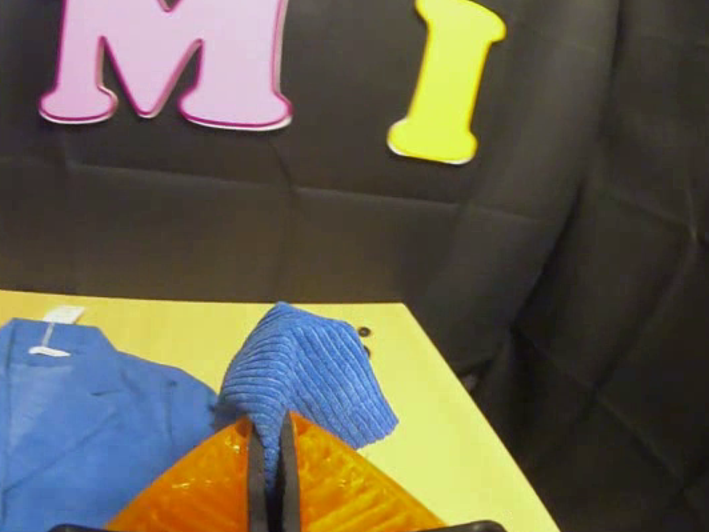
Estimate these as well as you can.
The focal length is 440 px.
Q: the depth at the surface at column 177, row 520? Round it.
A: about 7 centimeters
Q: What's the depth to the surface at column 143, row 158? Round it.
A: about 52 centimeters
Q: I need the actual distance from the surface at column 177, row 520 to the surface at column 143, row 158, not the on-screen one. Round it.
A: about 57 centimeters
Q: Looking at this photo, what's the depth of the surface at column 247, row 260? Round it.
A: about 66 centimeters
Q: How much more distant from the viewpoint is the surface at column 49, row 22 than the surface at column 29, row 467? Round it.
A: about 10 centimeters
Q: What is the distance between the camera and the surface at column 52, row 183? Round it.
A: about 50 centimeters
Q: Tell me how far into the scene the surface at column 95, row 271 sits, measured from the camera. Round it.
A: about 60 centimeters
Q: I need the actual distance from the surface at column 52, row 183 to the surface at column 49, row 22, not the on-screen one. Round it.
A: about 27 centimeters
